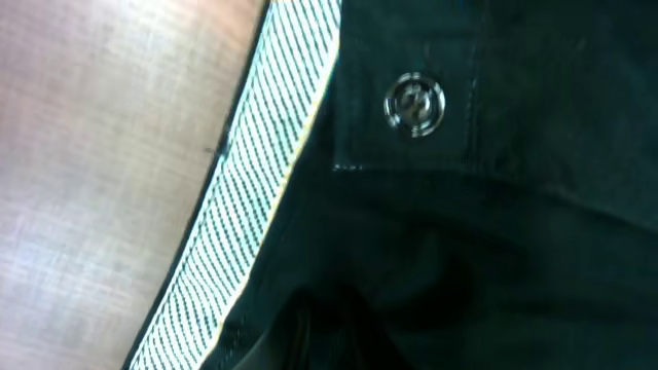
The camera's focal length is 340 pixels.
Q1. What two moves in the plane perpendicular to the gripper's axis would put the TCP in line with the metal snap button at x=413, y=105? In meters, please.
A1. Shift 0.023 meters right and 0.052 meters up.

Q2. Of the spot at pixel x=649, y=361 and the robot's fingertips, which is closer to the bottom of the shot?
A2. The spot at pixel x=649, y=361 is nearer the bottom of the shot than the robot's fingertips.

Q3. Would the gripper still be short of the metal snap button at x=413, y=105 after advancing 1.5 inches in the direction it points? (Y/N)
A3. N

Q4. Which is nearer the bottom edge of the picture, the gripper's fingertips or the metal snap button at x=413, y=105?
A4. The gripper's fingertips are closer to the bottom edge than the metal snap button at x=413, y=105.

